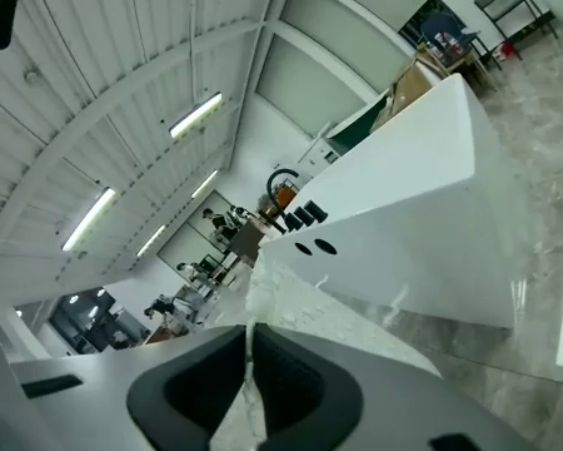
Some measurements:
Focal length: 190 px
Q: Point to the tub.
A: x=418, y=206
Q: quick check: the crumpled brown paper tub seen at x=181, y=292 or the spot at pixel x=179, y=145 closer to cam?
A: No crumpled brown paper tub visible
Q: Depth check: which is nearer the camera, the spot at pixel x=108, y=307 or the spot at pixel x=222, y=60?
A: The spot at pixel x=222, y=60
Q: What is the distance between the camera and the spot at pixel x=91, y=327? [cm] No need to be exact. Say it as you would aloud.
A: Four hundred fifty centimetres
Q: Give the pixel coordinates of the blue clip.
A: No blue clip in view
